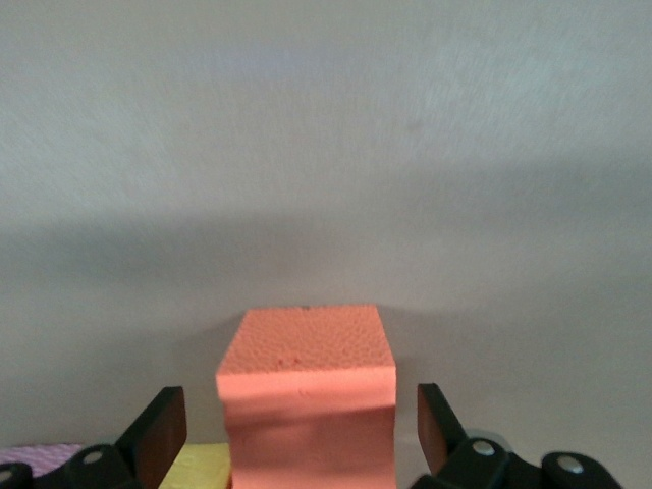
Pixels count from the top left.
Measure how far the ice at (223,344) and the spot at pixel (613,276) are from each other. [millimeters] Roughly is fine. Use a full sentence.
I don't see any ice in this image.

Locate an orange block and estimate the distance from the camera (millimeters).
(307,397), 125 millimeters

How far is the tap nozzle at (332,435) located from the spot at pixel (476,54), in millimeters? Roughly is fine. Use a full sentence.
I'd need a view that shows the tap nozzle, and this one doesn't.

